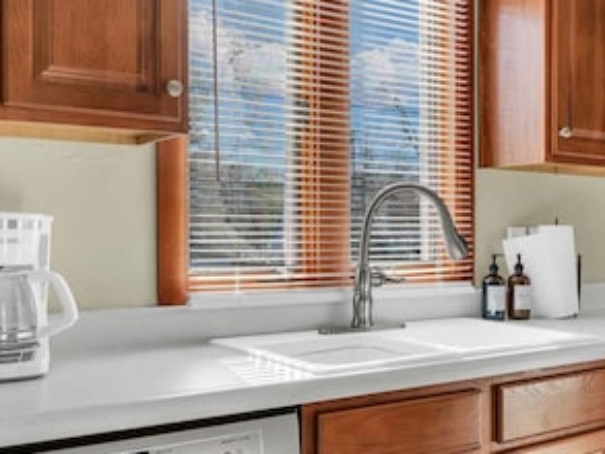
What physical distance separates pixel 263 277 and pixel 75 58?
0.82 metres

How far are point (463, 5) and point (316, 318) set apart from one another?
1165 millimetres

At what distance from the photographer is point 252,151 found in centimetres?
227

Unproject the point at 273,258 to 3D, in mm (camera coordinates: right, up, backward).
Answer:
(-75, -89, -2297)

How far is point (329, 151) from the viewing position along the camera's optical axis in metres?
2.39

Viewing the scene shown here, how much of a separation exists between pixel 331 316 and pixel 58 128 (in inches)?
35.4

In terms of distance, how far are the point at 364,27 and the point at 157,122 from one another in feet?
3.05

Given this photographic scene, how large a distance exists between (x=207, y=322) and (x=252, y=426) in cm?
67

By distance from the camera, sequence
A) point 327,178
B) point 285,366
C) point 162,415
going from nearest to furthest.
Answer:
point 162,415
point 285,366
point 327,178

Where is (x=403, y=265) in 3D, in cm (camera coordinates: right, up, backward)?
(32, -12, -253)

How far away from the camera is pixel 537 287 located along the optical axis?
8.26 feet

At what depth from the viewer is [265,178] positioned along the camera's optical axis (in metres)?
2.29

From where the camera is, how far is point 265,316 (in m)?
2.22

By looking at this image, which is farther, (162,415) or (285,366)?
(285,366)

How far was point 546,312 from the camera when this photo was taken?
2.51 meters

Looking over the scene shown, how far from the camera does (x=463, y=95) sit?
8.69 feet

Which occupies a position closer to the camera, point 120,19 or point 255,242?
point 120,19

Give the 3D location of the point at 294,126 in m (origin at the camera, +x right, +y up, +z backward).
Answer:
(-0.02, 0.28, -2.33)

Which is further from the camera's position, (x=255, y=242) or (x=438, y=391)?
(x=255, y=242)

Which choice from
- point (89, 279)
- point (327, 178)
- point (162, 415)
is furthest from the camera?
point (327, 178)

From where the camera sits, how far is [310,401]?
1.55m

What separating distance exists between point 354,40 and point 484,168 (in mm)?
604

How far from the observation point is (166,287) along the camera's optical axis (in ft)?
6.87
